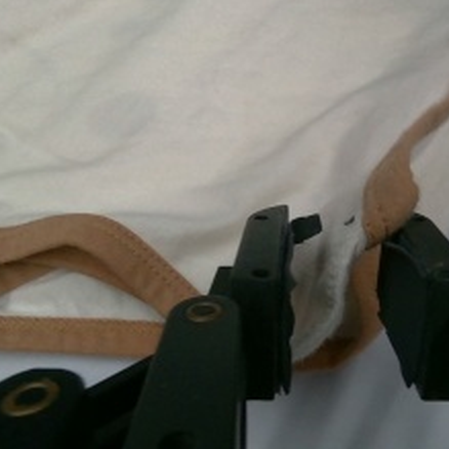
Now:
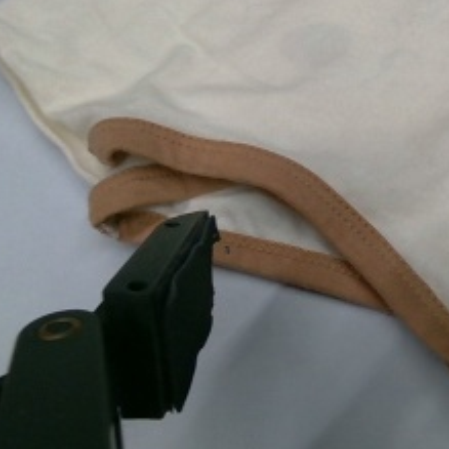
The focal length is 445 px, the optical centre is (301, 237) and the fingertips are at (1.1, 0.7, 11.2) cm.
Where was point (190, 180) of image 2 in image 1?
[7, 272]
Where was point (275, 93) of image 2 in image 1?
[83, 169]
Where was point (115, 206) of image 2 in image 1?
out of view
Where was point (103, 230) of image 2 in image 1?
out of view
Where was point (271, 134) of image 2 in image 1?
[82, 209]
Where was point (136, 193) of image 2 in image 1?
out of view
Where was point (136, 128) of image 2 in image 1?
out of view
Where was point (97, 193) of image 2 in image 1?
out of view
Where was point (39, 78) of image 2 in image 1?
out of view
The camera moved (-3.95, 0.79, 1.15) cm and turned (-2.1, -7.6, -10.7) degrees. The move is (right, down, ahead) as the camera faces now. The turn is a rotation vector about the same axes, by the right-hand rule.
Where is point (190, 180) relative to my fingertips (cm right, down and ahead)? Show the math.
In image 1: (7, 272)
Lens distortion: small
With the camera's turn undone = (7, 272) rotated by (2.1, 7.6, 10.7) degrees = (85, 208)
Disparity in x = 85 − 190 = -105 px
Pixels from centre = 85 − 301 = -216 px
Depth = (focal length × move right − pixels from centre × move ahead) / disparity = (445 × (-3.95) − (-216) × 1.15) / (-105) = (-1757.75 − (-248.4)) / (-105) = -1509.35 / (-105) = 14.4 cm
Right of the camera = (x − centre x) × depth / focal length = (190 − 301) × 14.4 / 445 = -3.6 cm
Down from the camera = (y − centre y) × depth / focal length = (180 − 237) × 14.4 / 445 = -1.8 cm
Offset = (right, down, depth) − fingertips = (-3.6, -1.8, 14.4) − (1.1, 0.7, 11.2) = (-4.7, -2.5, 3.2) cm
Would the fingertips close on that exact spot? no
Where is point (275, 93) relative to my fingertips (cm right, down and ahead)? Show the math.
In image 1: (83, 169)
Lens distortion: small
With the camera's turn undone = (83, 169) rotated by (2.1, 7.6, 10.7) degrees = (167, 124)
Disparity in x = 167 − 275 = -108 px
Pixels from centre = 167 − 301 = -134 px
Depth = (focal length × move right − pixels from centre × move ahead) / disparity = (445 × (-3.95) − (-134) × 1.15) / (-108) = (-1757.75 − (-154.1)) / (-108) = -1603.65 / (-108) = 14.8 cm
Right of the camera = (x − centre x) × depth / focal length = (275 − 301) × 14.8 / 445 = -0.9 cm
Down from the camera = (y − centre y) × depth / focal length = (93 − 237) × 14.8 / 445 = -4.8 cm
Offset = (right, down, depth) − fingertips = (-0.9, -4.8, 14.8) − (1.1, 0.7, 11.2) = (-2.0, -5.5, 3.6) cm
Would the fingertips close on that exact spot? no
